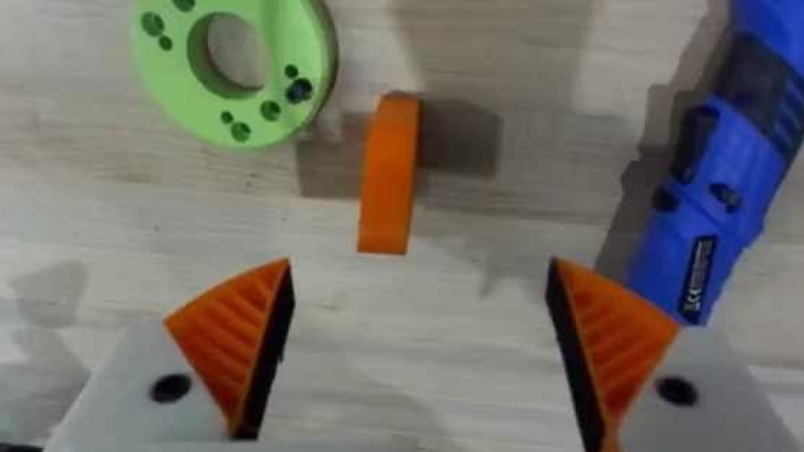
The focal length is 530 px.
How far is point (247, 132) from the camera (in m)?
0.261
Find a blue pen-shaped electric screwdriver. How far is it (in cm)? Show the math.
Pixel: (745, 126)
Endpoints: (684, 125), (787, 169)
Size in pixels = √((787 - 684)² + (169 - 125)²) = 112 px
True size ≈ 4.8 cm
Distance = focal length × true size / size in pixels = 530 × 4.8 / 112 = 22.7 cm
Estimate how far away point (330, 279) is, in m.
0.319
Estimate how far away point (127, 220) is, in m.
0.305
